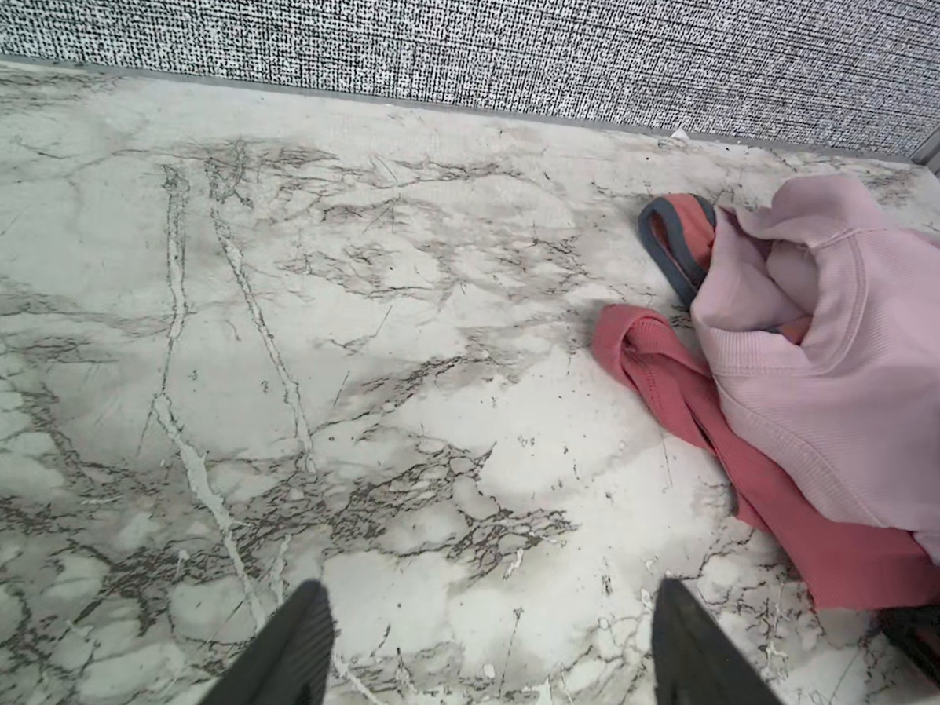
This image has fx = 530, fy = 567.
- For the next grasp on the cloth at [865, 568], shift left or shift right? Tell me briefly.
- Hmm, right.
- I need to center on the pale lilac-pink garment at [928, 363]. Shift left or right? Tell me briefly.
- Right, no doubt.
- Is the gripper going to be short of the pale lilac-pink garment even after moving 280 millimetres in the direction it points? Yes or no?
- no
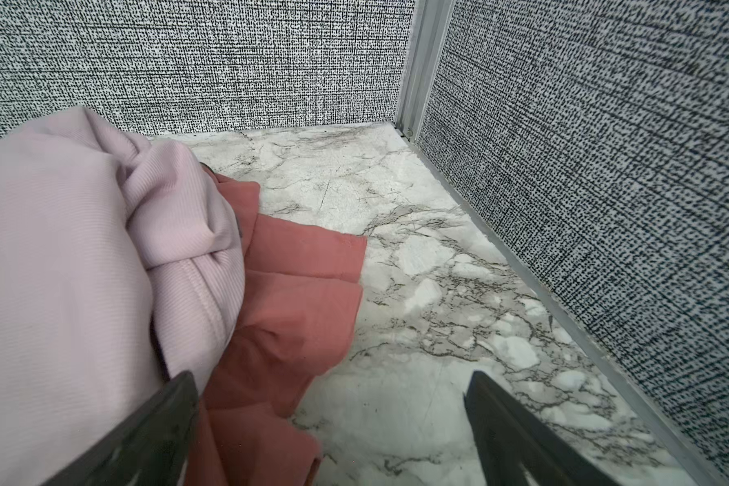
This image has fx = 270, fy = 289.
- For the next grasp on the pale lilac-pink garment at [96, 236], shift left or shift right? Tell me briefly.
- Hmm, left.
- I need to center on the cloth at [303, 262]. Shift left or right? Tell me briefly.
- Left, no doubt.
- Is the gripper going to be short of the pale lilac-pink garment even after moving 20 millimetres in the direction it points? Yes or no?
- yes
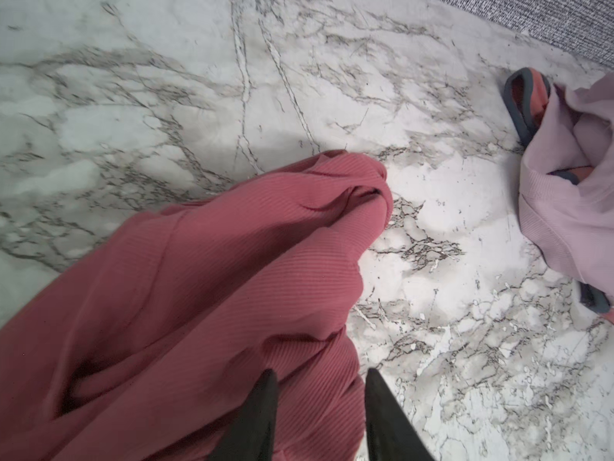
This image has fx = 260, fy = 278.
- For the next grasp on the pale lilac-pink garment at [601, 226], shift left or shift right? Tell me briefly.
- Hmm, right.
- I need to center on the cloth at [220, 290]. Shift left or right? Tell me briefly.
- Left, no doubt.
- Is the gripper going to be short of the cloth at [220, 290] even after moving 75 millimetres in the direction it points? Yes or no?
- no
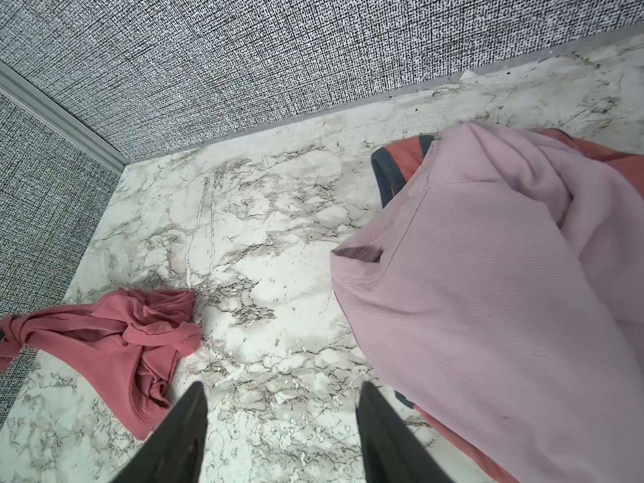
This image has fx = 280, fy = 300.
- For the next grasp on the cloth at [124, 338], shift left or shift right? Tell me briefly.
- Hmm, left.
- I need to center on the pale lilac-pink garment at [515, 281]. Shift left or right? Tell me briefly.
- Right, no doubt.
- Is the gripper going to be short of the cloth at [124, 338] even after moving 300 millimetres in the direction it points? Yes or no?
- no
